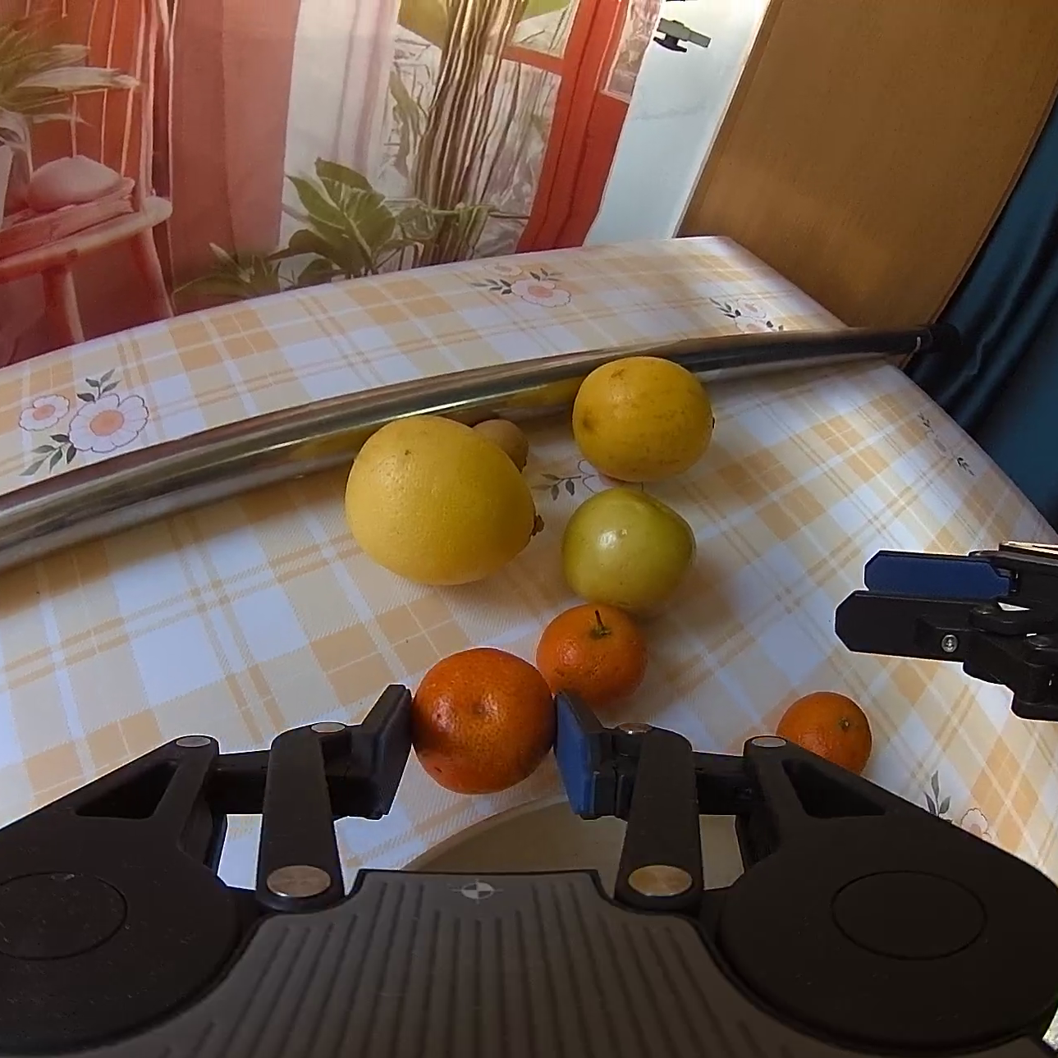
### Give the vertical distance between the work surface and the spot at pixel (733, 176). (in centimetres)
Its height is 6.5 centimeters.

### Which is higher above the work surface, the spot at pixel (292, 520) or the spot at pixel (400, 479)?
The spot at pixel (400, 479) is higher.

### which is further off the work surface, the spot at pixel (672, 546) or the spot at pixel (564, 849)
The spot at pixel (672, 546) is higher.

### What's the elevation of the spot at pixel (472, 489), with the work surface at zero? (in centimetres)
It's 4.6 centimeters up.

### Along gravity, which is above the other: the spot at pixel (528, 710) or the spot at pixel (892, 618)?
It's the spot at pixel (892, 618).

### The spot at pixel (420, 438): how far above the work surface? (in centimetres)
Its height is 5.3 centimeters.

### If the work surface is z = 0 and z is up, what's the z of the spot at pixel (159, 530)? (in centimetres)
It's 0.0 centimeters up.

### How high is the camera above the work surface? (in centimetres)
It's 18.1 centimeters up.

